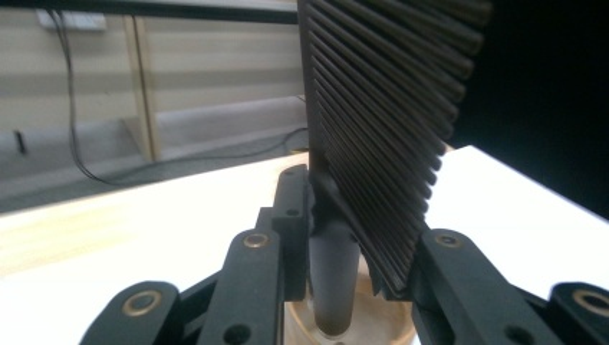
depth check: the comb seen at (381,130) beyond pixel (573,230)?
Nope.
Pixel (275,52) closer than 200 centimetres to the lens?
Yep.
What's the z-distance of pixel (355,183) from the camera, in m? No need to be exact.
0.08
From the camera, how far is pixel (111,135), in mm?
1483
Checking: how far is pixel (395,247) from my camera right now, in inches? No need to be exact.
3
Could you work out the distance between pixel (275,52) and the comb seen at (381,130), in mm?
1504
